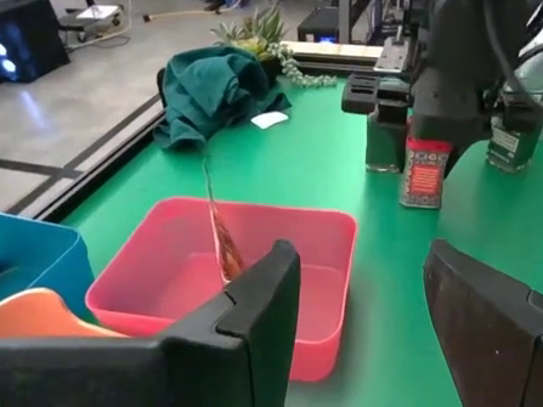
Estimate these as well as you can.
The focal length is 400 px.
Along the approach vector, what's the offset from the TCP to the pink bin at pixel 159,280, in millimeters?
212 millimeters
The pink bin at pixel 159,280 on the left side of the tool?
Yep
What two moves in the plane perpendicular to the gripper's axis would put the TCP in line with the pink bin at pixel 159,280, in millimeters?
Left by 161 millimeters, down by 142 millimeters
